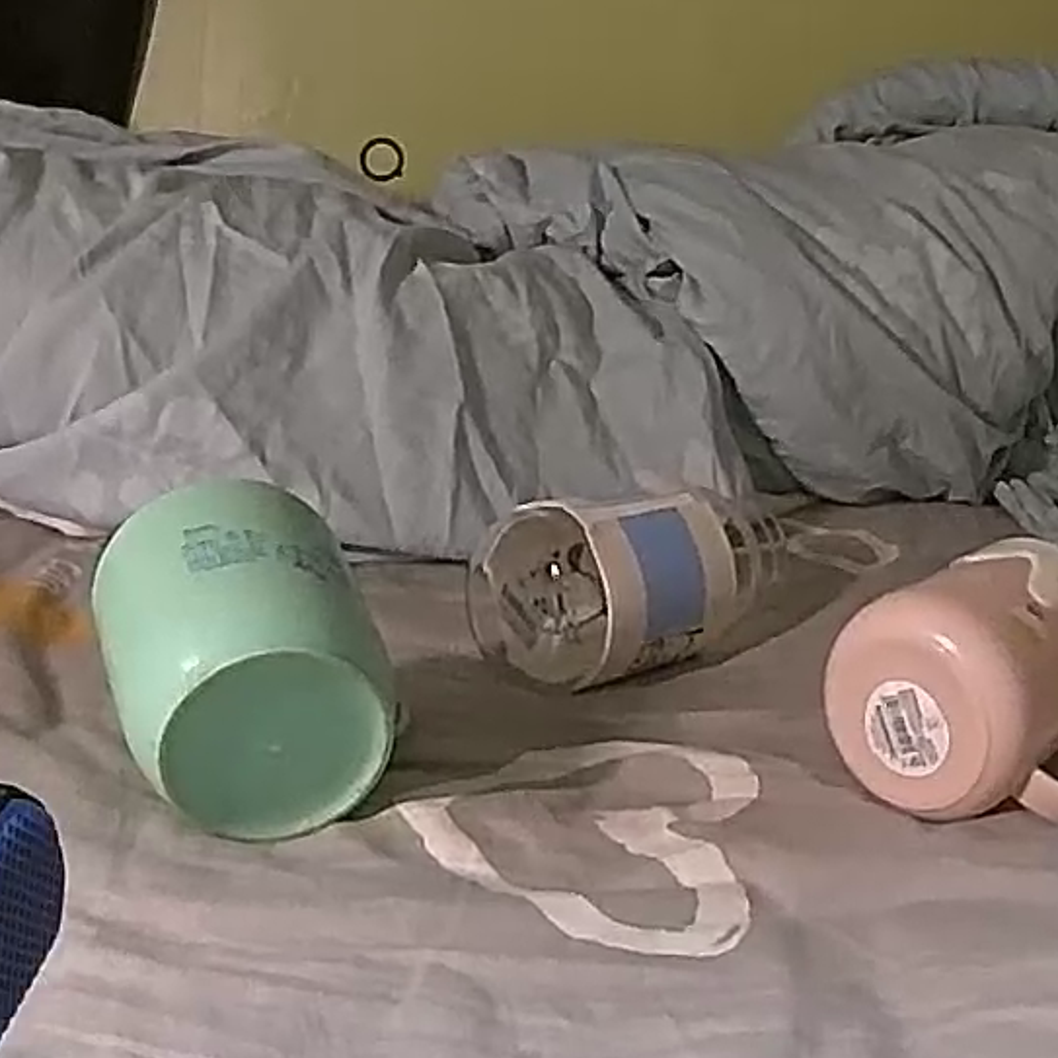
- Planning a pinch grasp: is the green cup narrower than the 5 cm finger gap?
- no
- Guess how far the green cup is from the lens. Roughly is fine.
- 32 cm
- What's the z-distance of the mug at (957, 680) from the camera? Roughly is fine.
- 36 cm
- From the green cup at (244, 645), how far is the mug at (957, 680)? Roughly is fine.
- 22 cm
